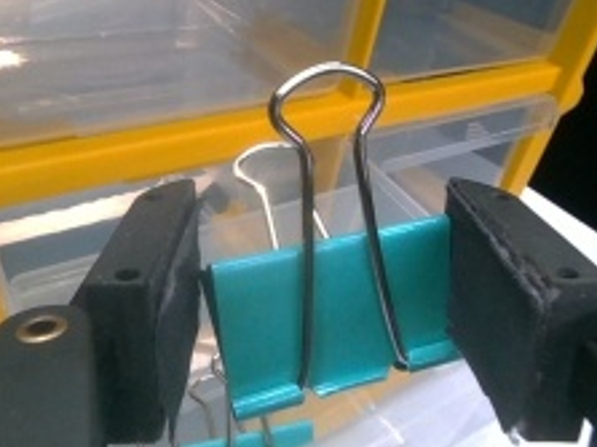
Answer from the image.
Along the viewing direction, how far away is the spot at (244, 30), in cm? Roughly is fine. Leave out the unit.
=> 16
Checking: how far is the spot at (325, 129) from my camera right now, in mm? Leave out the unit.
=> 193
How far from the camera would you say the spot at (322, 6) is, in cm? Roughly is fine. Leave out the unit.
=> 17
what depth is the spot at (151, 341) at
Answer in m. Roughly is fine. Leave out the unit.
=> 0.07
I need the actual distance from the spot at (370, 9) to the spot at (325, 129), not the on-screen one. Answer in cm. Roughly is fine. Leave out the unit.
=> 4
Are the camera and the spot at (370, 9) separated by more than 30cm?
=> No.
